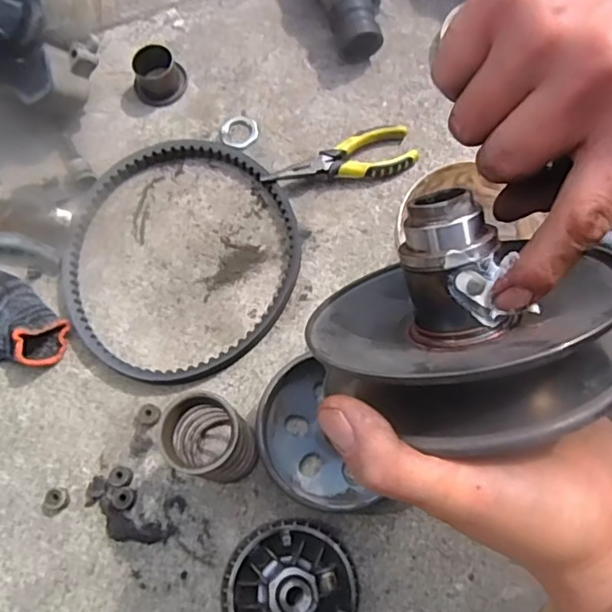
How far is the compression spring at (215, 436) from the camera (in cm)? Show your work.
Edges: (160, 438), (255, 438)
Physical size across the view ≈ 7.6 cm
Size in the image = 255 − 160 = 95 px
Focal length ≈ 590 px
Distance = focal length × physical size / size in the image = 590 × 7.6 / 95 = 47.2 cm
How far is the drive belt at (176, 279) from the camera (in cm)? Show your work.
Edges: (179, 139), (179, 384)
Physical size across the view ≈ 24.0 cm
Size in the image = 384 − 139 = 245 px
Distance = focal length × physical size / size in the image = 590 × 24.0 / 245 = 57.8 cm
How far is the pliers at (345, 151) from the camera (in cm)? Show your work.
Edges: (259, 179), (408, 132)
Physical size across the view ≈ 16.1 cm
Size in the image = √((408 − 259)² + (179 − 132)²) = 156 px
Distance = focal length × physical size / size in the image = 590 × 16.1 / 156 = 60.9 cm
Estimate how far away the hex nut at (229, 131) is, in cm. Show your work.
Edges: (219, 132), (260, 132)
Physical size across the view ≈ 4.5 cm
Size in the image = 260 − 219 = 41 px
Distance = focal length × physical size / size in the image = 590 × 4.5 / 41 = 64.8 cm
